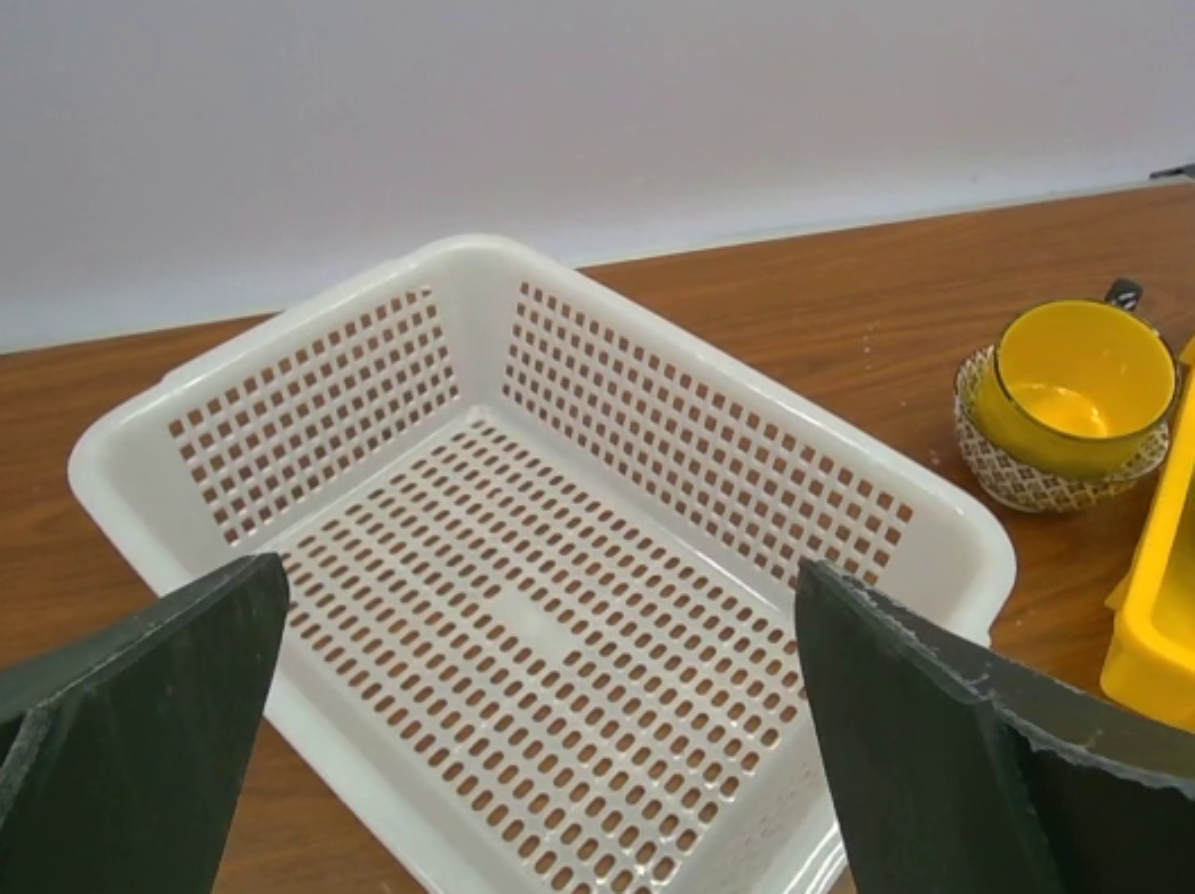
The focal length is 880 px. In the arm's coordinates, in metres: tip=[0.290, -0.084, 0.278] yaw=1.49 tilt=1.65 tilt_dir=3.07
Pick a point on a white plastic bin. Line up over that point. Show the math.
White plastic bin: pixel (543, 511)
Spot straight below the gripper: below the image
Gap right in the image ≈ -0.008 m
Gap up in the image ≈ 0.240 m
Image right, in the arm's axes = (cos(yaw), sin(yaw)) = (cos(1.49), sin(1.49)) = (0.081, 0.997)
Image up, in the arm's axes = (-sin(yaw), cos(yaw)) = (-0.997, 0.081)
Move = gap right * image right + gap up * image up = -0.008 * (0.081, 0.997) + 0.240 * (-0.997, 0.081) = (-0.240, 0.011) m
Goal = tip + move = (0.290, -0.084) + (-0.240, 0.011) = (0.050, -0.073) m
Length of the move = sqrt((-0.240)^2 + 0.011^2) = 0.240 m
Lined up to begin with (within 0.02 m)? 0.240 >= 0.02, so no
